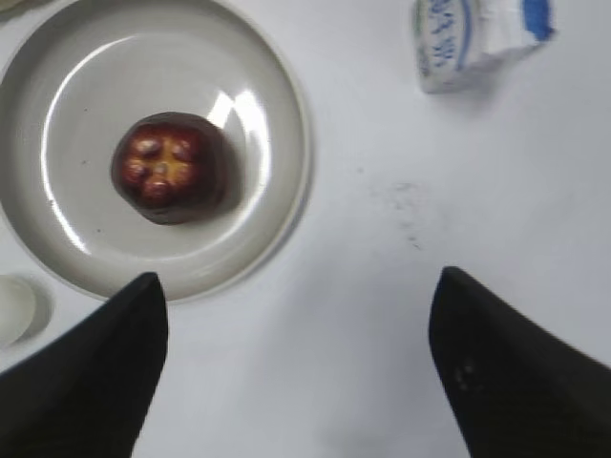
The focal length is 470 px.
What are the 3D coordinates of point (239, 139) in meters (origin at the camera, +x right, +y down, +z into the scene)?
(-0.043, -0.045, 0.294)

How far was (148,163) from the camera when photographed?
0.260m

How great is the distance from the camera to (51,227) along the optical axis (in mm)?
303

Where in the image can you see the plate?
(278, 86)

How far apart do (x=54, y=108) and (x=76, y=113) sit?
0.048ft

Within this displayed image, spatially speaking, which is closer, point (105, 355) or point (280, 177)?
point (105, 355)

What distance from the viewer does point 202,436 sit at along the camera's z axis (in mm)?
299

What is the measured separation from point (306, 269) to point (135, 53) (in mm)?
172

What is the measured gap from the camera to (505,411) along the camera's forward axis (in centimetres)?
8.7

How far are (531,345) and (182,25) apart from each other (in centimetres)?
27.4

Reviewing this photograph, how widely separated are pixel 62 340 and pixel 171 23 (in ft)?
0.820

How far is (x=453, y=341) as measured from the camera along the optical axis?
10.9cm

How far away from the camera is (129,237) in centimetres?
30.1

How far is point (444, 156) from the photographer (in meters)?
0.289

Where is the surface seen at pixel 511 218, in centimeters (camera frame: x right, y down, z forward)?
(12.5, 0.4, 28.9)

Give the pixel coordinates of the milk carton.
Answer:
[477,39]

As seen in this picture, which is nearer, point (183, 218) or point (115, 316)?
point (115, 316)

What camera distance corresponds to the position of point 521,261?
290 mm
